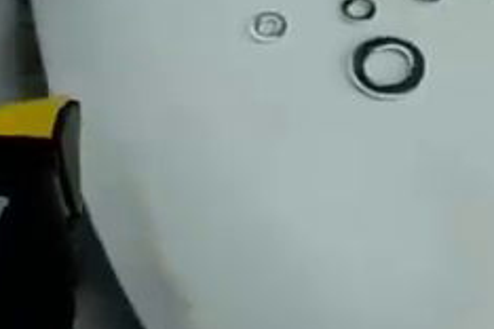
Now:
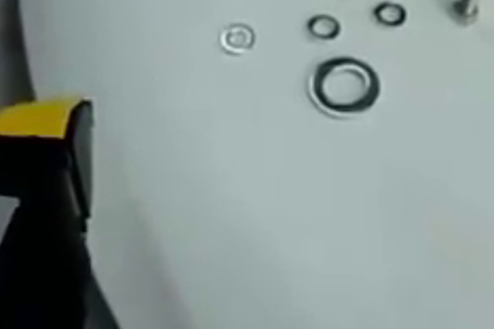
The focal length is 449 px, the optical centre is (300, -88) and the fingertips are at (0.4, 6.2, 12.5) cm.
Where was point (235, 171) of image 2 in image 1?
[274, 163]
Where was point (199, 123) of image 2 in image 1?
[232, 115]
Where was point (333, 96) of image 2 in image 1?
[375, 77]
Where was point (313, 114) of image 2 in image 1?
[355, 97]
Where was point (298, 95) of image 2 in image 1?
[338, 78]
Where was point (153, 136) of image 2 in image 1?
[181, 131]
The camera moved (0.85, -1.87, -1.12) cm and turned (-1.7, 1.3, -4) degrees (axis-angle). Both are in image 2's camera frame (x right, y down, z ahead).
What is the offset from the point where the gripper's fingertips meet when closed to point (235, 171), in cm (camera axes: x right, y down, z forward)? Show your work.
In image 1: (274, 163)
Lens distortion: too large to triangulate
Estimated depth ~ 17.6 cm
Right of the camera ~ -2.9 cm
Down from the camera ~ 11.6 cm
Offset = (right, down, depth) - fingertips = (-2.9, 11.6, 17.6) - (0.4, 6.2, 12.5) = (-3.3, 5.4, 5.1) cm
Would the fingertips close on that exact spot? no
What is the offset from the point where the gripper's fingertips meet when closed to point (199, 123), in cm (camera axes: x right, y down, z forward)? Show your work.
In image 1: (232, 115)
Lens distortion: too large to triangulate
Estimated depth ~ 19.6 cm
Right of the camera ~ -4.9 cm
Down from the camera ~ 10.2 cm
Offset = (right, down, depth) - fingertips = (-4.9, 10.2, 19.6) - (0.4, 6.2, 12.5) = (-5.3, 4.0, 7.1) cm
Would the fingertips close on that exact spot? no
